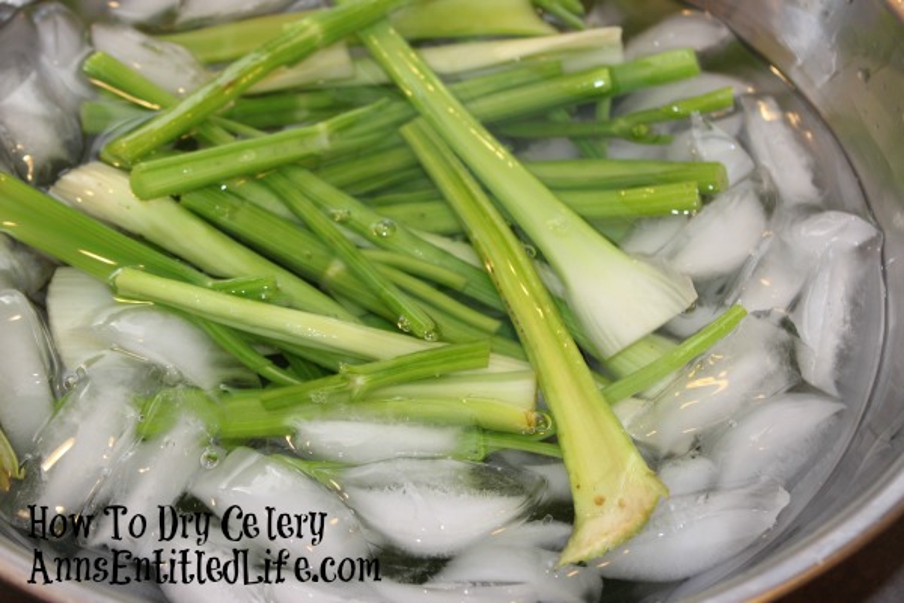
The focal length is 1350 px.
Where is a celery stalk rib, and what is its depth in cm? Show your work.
Position in the image: (558, 371)
Edges: (422, 124), (630, 534)
Apparent span = √((630 - 422)² + (534 - 124)²) = 460 px
Actual span ≈ 14.5 cm
Depth = focal length · actual span / apparent span = 1350 · 14.5 / 460 = 42.6 cm
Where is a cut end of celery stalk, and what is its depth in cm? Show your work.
Position in the image: (612, 513)
Edges: (559, 566), (654, 474)
Apparent span = √((654 - 559)² + (566 - 474)²) = 132 px
Actual span ≈ 4.0 cm
Depth = focal length · actual span / apparent span = 1350 · 4.0 / 132 = 40.9 cm
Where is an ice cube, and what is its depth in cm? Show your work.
Position in the image: (437, 501)
Edges: (347, 501), (538, 498)
Apparent span = √((538 - 347)² + (501 - 498)²) = 191 px
Actual span ≈ 6.0 cm
Depth = focal length · actual span / apparent span = 1350 · 6.0 / 191 = 42.4 cm
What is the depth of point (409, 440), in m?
0.43
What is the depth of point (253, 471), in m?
0.42
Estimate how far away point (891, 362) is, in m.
0.48
